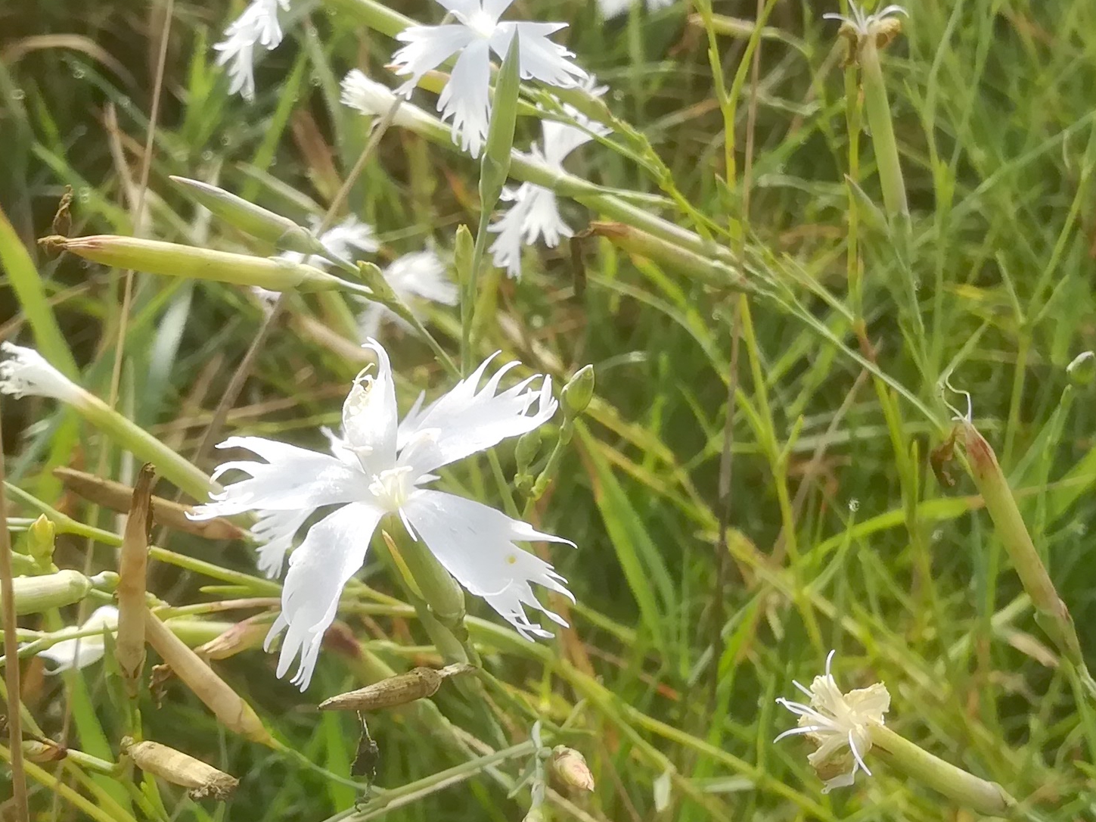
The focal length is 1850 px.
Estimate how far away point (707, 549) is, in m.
0.244
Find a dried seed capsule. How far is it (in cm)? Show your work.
Pixel: (394, 691)
Endpoints: (317, 707), (469, 666)
Span in the image = √((469 - 317)² + (707 - 666)²) = 157 px
Real span ≈ 1.4 cm
Depth = focal length · real span / span in the image = 1850 · 1.4 / 157 = 16.5 cm
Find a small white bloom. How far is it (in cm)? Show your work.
Pixel: (380, 493)
Endpoints: (195, 516), (553, 412)
Span in the image = √((553 - 195)² + (516 - 412)²) = 373 px
Real span ≈ 3.1 cm
Depth = focal length · real span / span in the image = 1850 · 3.1 / 373 = 15.4 cm
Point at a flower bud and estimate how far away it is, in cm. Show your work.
Pixel: (193, 263)
Endpoints: (38, 242), (339, 282)
Span in the image = √((339 - 38)² + (282 - 242)²) = 304 px
Real span ≈ 2.9 cm
Depth = focal length · real span / span in the image = 1850 · 2.9 / 304 = 17.6 cm
